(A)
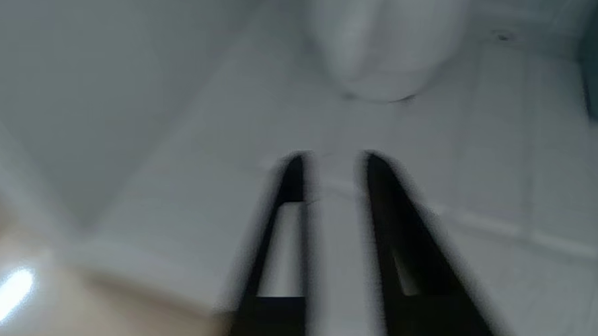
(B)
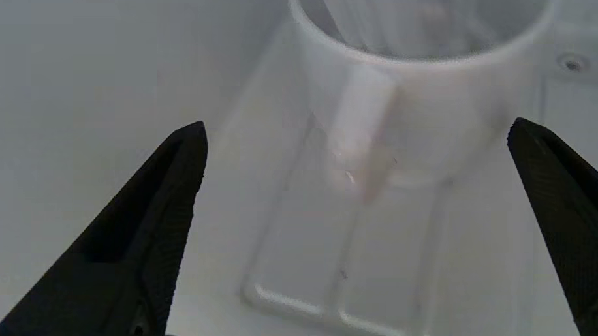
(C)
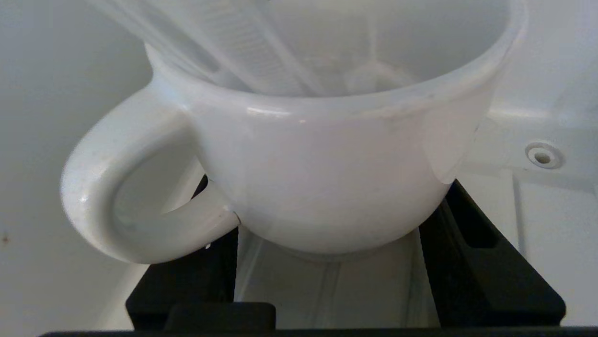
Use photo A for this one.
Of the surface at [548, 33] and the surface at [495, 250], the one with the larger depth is the surface at [548, 33].
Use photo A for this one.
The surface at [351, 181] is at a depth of 19.5 cm.
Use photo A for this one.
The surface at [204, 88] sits 23.2 cm from the camera.
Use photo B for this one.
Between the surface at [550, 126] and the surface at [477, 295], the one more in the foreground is the surface at [477, 295].
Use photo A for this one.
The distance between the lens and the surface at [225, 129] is 21.7 cm.
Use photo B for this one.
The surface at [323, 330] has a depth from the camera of 14.4 cm.
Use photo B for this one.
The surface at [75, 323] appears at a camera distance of 6.5 cm.
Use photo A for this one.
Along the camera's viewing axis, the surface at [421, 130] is 21.1 cm out.
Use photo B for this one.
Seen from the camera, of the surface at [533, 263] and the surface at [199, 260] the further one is the surface at [199, 260].
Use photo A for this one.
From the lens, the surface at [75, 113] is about 15.5 cm away.
